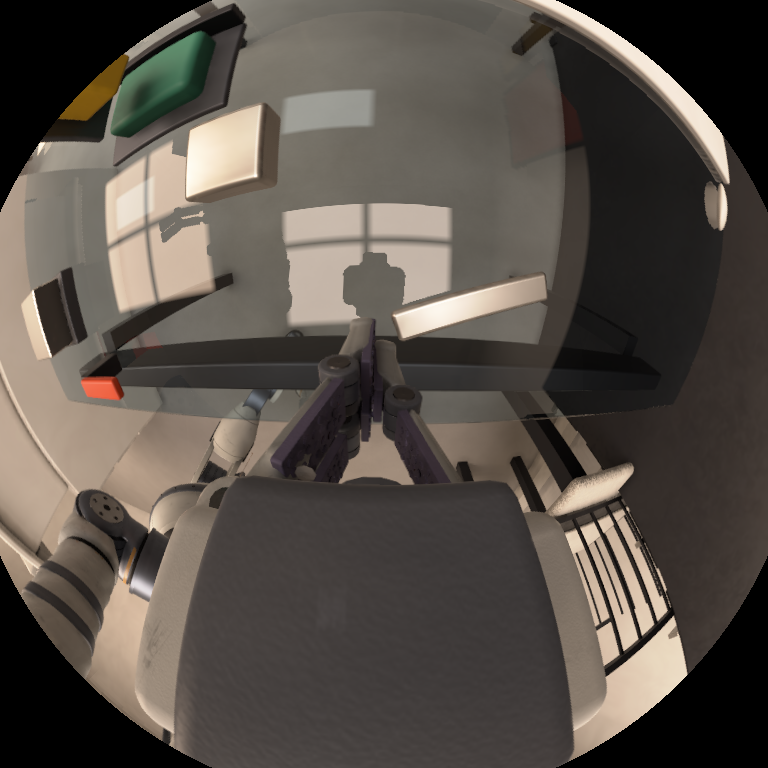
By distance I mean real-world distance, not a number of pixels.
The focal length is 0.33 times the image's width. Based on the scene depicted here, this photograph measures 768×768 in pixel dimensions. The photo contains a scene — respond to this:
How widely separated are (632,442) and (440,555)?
855 mm

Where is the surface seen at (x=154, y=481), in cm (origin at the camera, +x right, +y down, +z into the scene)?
(-223.6, 95.0, 161.8)

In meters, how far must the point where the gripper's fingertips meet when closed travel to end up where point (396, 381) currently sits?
0.029

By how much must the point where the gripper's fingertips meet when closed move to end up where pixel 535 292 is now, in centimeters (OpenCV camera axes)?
(12.4, -6.3, 3.2)

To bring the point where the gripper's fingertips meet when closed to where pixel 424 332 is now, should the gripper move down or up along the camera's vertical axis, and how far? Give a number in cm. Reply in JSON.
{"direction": "up", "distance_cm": 3.0}

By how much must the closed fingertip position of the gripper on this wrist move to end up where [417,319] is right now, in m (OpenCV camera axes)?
(0.030, -0.038, 0.045)

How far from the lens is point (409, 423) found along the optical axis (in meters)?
0.086

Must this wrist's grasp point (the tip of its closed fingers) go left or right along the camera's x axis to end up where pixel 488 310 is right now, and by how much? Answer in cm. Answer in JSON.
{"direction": "right", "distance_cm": 8.4}

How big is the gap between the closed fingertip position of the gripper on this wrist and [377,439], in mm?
1172

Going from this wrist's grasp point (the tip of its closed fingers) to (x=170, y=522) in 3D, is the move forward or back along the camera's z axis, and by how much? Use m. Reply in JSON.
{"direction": "forward", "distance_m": 0.141}

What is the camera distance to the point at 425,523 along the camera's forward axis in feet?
0.064

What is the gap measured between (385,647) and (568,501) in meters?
0.693

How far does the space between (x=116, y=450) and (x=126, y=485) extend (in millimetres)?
2367

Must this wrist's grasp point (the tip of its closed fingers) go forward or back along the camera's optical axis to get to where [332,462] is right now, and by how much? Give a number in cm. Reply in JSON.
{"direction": "back", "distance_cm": 4.6}

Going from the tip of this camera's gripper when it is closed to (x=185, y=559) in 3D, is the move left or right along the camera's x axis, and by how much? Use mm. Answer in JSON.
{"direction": "left", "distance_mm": 28}

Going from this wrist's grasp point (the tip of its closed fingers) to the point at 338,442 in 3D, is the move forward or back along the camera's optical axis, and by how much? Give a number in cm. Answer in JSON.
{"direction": "back", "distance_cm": 3.9}

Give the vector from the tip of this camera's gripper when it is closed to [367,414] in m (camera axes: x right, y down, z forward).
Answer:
(-0.001, 0.022, -0.024)

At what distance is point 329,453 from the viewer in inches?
3.49

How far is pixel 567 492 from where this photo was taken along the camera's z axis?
1.517ft

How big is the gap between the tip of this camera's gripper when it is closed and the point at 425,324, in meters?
0.069
